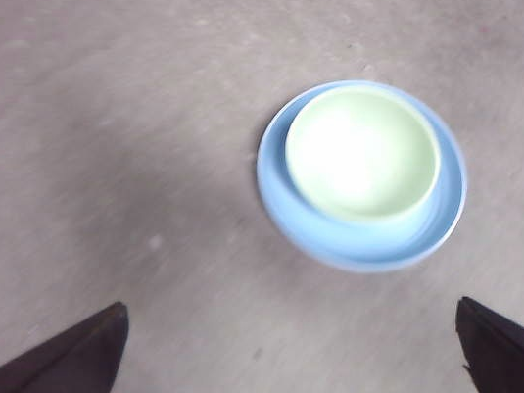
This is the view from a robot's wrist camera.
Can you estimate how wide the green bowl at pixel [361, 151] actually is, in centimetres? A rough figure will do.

14 cm.

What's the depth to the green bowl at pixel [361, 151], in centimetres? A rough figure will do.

46 cm.

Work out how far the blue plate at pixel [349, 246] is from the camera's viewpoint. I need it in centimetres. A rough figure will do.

41 cm.

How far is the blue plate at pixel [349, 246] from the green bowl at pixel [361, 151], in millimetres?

105 mm.

